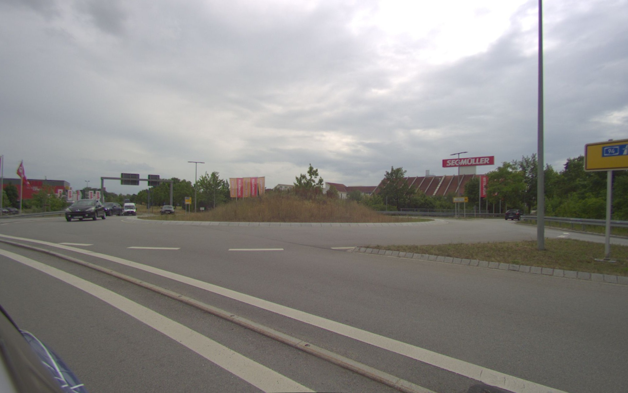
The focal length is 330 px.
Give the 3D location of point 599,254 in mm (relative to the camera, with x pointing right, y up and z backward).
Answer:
(8089, -1594, -9108)

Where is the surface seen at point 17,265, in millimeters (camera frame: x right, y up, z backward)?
(-6433, -1490, -7204)

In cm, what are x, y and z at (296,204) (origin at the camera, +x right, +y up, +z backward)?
(-86, -62, -2225)

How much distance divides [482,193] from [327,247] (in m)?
62.2

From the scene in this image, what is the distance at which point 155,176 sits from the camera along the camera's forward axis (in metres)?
63.4

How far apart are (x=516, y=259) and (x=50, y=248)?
12.5 metres

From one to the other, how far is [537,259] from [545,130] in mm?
3853

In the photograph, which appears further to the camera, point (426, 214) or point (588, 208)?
point (426, 214)

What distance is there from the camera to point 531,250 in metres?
9.13

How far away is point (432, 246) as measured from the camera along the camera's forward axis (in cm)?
1054

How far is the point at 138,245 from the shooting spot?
396 inches

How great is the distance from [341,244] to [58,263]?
7.47 metres

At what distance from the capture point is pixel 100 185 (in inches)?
2276

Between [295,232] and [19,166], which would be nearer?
[295,232]

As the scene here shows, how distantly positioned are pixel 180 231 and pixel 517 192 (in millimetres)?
62769

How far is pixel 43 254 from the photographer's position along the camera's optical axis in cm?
818

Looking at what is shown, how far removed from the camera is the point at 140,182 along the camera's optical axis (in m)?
61.5

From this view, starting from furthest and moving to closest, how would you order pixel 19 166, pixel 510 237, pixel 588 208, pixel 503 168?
pixel 503 168
pixel 19 166
pixel 588 208
pixel 510 237

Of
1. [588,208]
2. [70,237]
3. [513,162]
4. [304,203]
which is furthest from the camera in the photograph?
[513,162]

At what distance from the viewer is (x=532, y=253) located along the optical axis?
855 cm

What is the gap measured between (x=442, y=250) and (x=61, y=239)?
12.8 meters

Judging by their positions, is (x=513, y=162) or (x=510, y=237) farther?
(x=513, y=162)

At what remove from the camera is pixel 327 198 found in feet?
88.3
